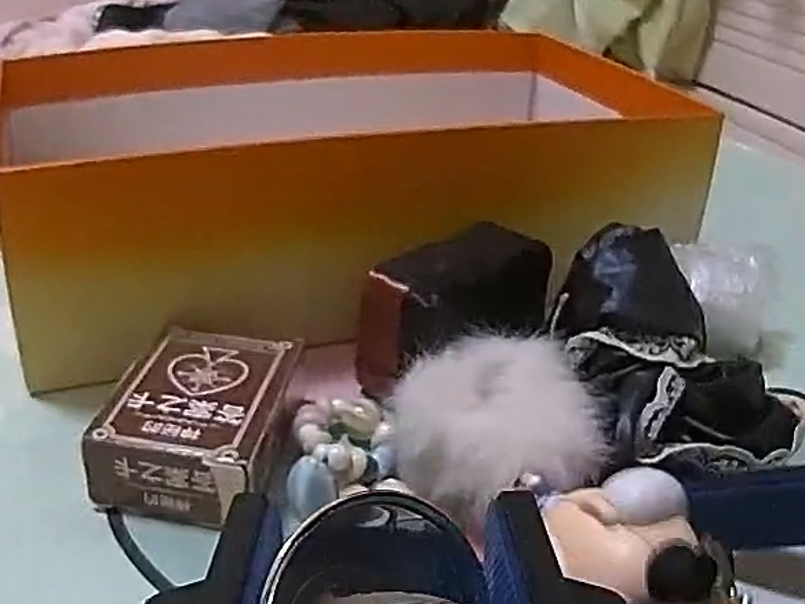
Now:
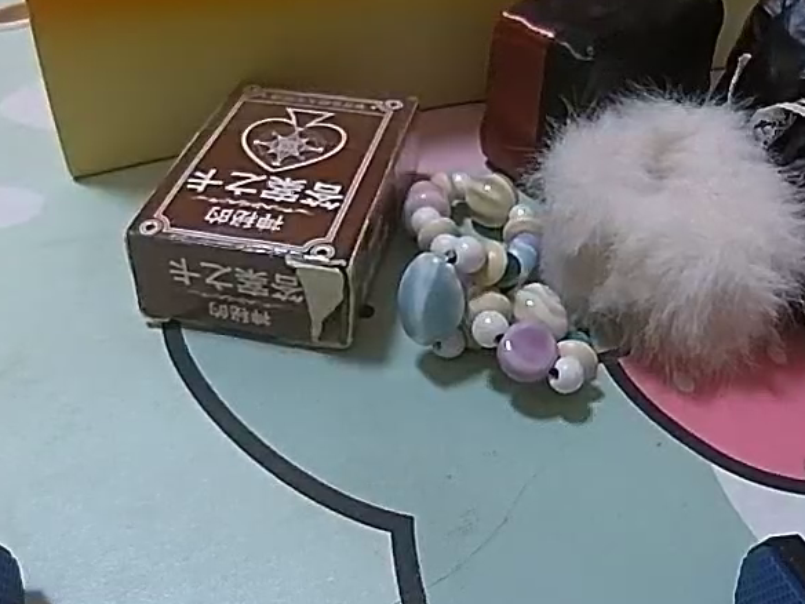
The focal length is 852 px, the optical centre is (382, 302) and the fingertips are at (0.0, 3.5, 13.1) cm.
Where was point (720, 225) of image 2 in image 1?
[526, 430]
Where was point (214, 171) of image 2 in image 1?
[147, 394]
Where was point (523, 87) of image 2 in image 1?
[384, 330]
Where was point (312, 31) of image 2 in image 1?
[222, 279]
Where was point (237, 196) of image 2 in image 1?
[165, 413]
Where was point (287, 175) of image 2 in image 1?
[203, 398]
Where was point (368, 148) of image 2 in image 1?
[265, 379]
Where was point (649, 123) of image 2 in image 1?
[480, 355]
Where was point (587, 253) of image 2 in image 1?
[426, 455]
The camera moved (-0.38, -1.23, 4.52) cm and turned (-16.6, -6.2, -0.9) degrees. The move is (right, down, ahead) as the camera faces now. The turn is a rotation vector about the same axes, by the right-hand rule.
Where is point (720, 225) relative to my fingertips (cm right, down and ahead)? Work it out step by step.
Same point in image 1: (526, 430)
Lens distortion: too large to triangulate
Estimated depth ≈ 12.7 cm
Right of the camera ≈ 5.3 cm
Down from the camera ≈ -1.2 cm
From the fingertips = (right, down, depth) - fingertips = (5.3, -1.2, 12.7) - (0.0, 3.5, 13.1) = (5.3, -4.7, -0.4) cm
Is that point where the fingertips would close? no
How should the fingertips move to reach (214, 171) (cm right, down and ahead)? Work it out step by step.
Same point in image 1: (147, 394)
Lens distortion: too large to triangulate
Estimated depth ≈ 14.4 cm
Right of the camera = (x - centre x) × depth / focal length = (214 - 382) × 14.4 / 852 = -2.8 cm
Down from the camera = (y - centre y) × depth / focal length = (171 - 302) × 14.4 / 852 = -2.2 cm
From the fingertips = (right, down, depth) - fingertips = (-2.8, -2.2, 14.4) - (0.0, 3.5, 13.1) = (-2.8, -5.7, 1.3) cm
Is that point where the fingertips would close? no
